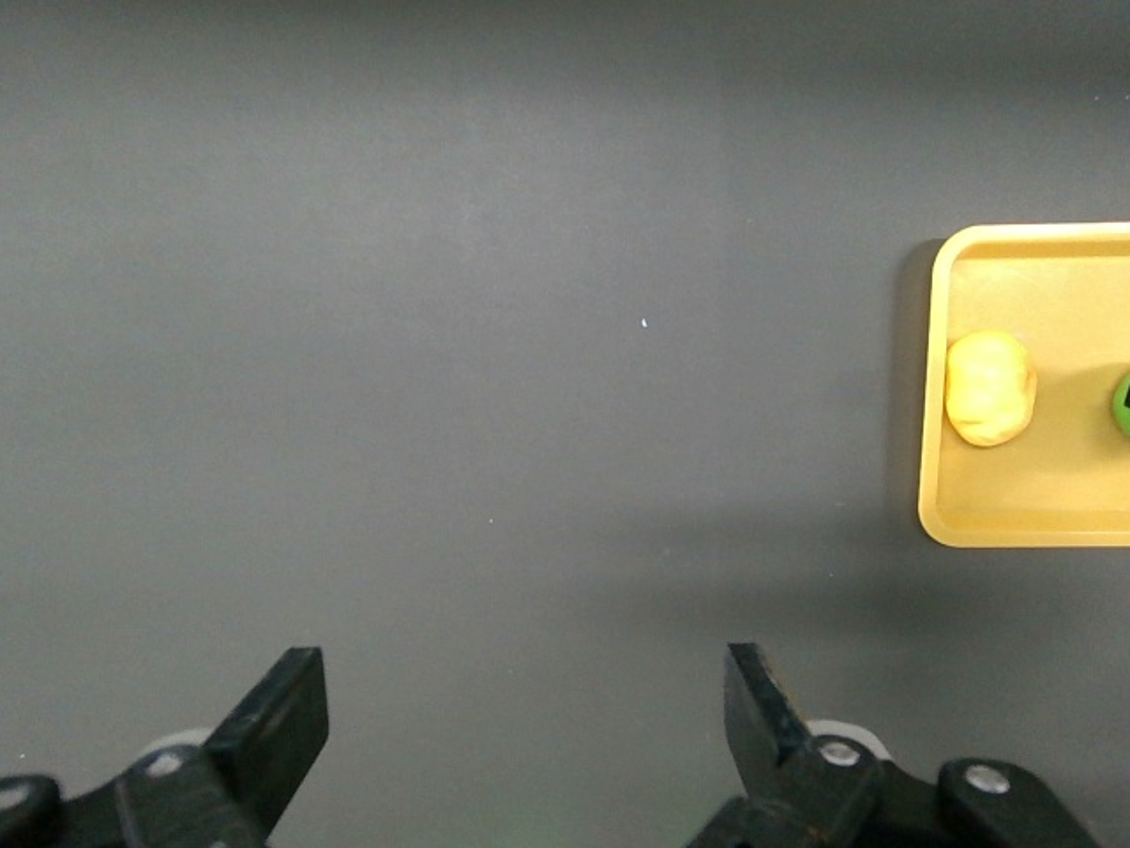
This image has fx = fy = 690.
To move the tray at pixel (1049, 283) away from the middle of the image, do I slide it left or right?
Right.

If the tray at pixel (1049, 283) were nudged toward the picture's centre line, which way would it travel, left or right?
Left.

